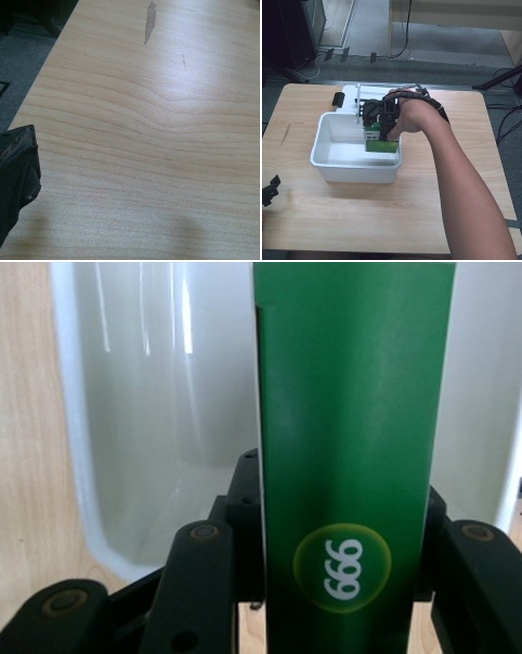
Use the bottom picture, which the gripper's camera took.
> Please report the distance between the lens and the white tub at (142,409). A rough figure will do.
about 10 in
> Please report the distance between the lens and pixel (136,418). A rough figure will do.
about 10 in
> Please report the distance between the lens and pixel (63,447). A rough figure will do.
about 10 in
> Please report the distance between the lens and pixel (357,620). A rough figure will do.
about 3 in
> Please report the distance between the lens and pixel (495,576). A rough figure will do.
about 2 in
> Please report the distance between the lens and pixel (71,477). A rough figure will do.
about 10 in
